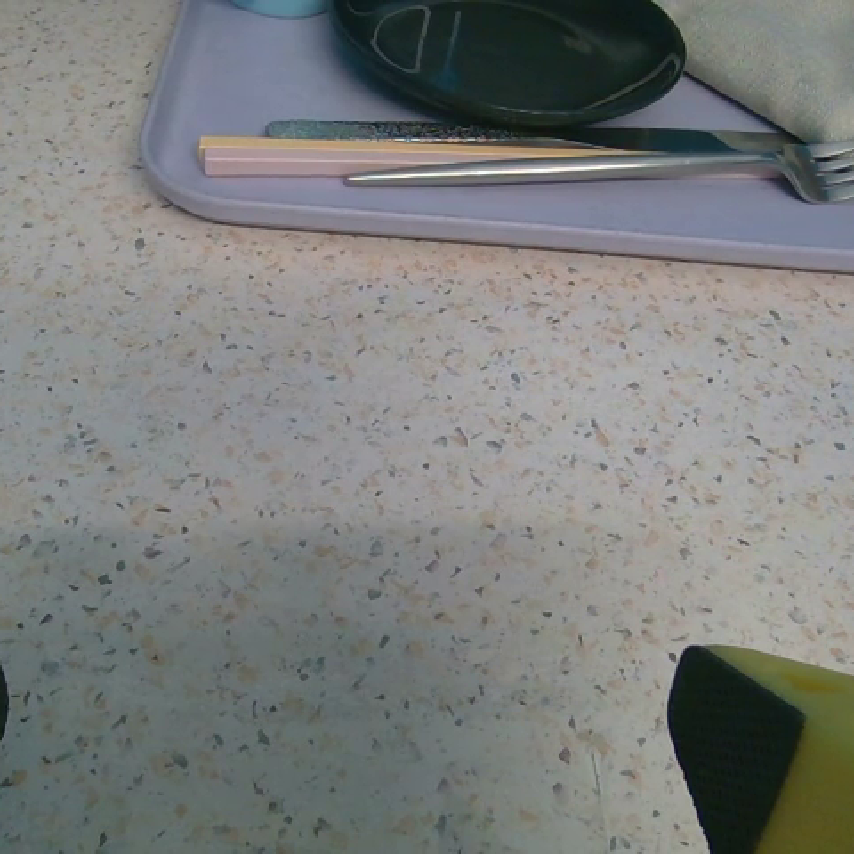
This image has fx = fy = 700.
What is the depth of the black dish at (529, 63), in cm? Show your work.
True size ≈ 13.3 cm
Edge pixels: (360, 63), (684, 63)
Size in the image = 684 - 360 = 324 px
Distance = focal length · true size / size in the image = 700 · 13.3 / 324 = 28.7 cm
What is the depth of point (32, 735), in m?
0.14
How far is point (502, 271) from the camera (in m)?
0.23
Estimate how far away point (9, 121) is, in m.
0.26
